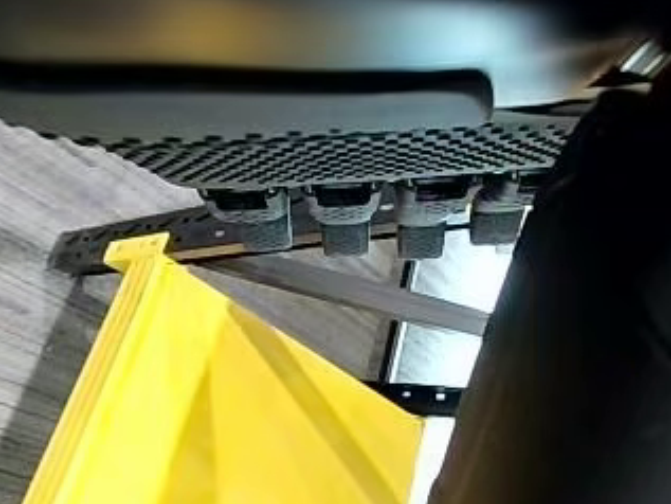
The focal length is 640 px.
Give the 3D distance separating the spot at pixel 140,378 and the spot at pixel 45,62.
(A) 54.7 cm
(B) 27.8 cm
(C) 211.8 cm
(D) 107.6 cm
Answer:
A
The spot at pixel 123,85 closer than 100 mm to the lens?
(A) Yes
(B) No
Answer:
A
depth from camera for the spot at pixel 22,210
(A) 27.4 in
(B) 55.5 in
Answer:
A
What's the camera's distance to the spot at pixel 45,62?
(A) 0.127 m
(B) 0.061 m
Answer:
B
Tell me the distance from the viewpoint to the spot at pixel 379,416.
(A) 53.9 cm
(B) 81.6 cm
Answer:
B
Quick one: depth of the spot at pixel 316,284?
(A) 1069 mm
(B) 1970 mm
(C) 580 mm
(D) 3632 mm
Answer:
C
